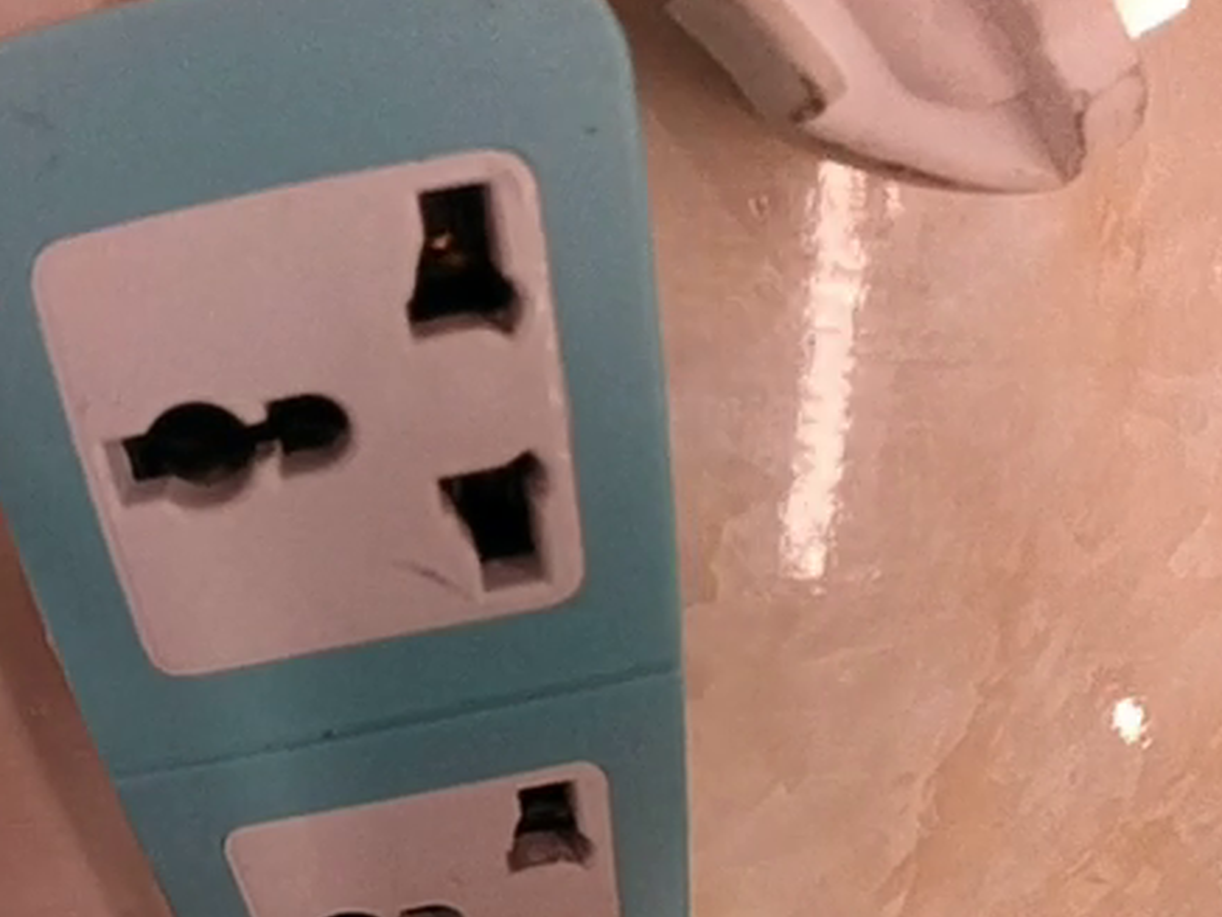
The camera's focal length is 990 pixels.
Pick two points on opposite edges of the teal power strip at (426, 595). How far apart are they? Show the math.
Physical size ≈ 4.7 cm
Edge pixels: (57, 645), (674, 562)
Size in the image = sqrt((674 - 57)^2 + (645 - 562)^2) = 623 px
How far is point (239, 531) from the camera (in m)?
0.07
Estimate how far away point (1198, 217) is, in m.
0.10
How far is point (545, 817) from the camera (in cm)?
8.6
